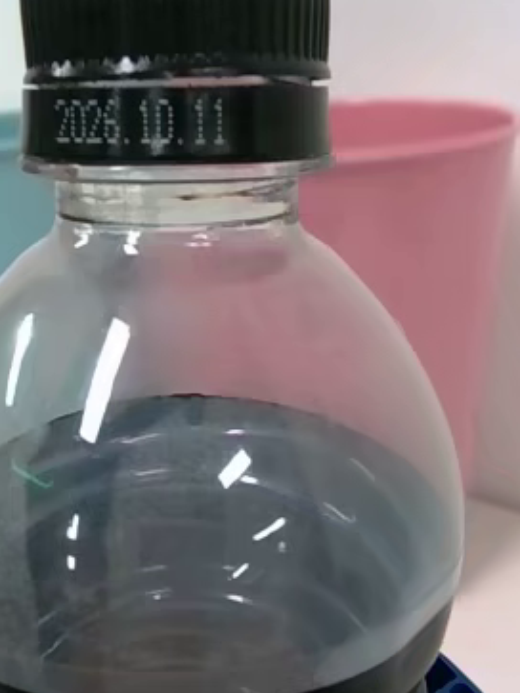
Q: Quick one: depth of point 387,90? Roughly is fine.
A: 39 cm
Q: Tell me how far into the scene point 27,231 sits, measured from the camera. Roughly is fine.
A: 34 cm
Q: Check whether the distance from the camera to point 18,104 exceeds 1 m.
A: no
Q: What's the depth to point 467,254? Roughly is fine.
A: 28 cm
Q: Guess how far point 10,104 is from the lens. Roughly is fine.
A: 54 cm
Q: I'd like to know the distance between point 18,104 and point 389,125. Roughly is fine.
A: 29 cm
